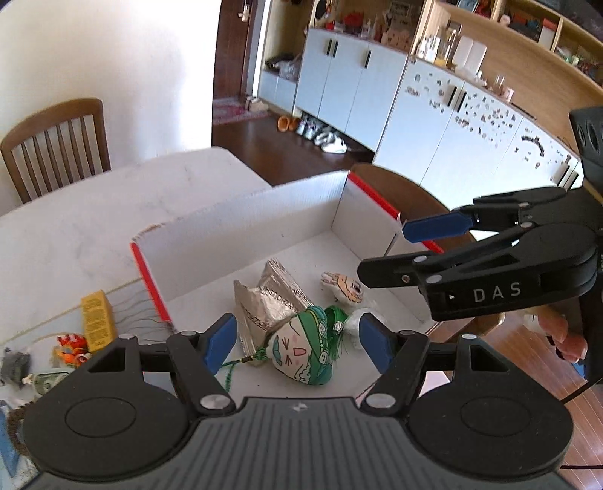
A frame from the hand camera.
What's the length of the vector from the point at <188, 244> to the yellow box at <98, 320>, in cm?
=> Roughly 13 cm
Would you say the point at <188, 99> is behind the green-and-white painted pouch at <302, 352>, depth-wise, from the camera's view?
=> Yes
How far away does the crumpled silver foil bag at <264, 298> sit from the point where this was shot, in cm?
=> Roughly 28 cm
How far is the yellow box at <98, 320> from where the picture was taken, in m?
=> Roughly 0.24 m
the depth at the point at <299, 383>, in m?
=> Roughly 0.27 m
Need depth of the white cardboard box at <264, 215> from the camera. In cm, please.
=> Roughly 32 cm
